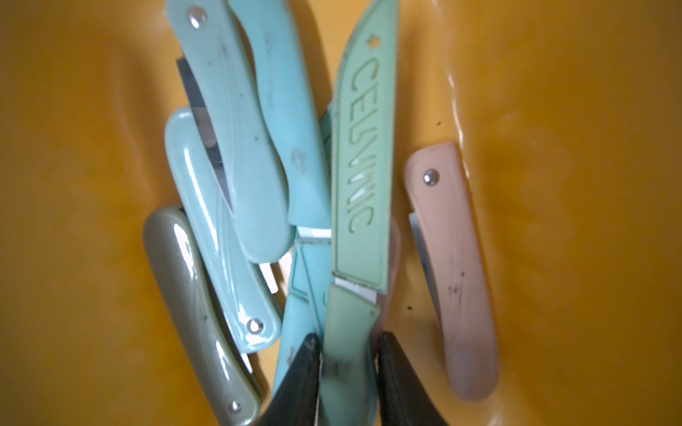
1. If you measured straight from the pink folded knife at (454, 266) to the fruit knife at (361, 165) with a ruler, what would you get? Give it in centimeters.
~5.5 cm
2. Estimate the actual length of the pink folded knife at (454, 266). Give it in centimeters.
~9.9 cm
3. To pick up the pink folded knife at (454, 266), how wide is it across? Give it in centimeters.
~2.2 cm
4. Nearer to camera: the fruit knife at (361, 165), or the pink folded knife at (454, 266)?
the fruit knife
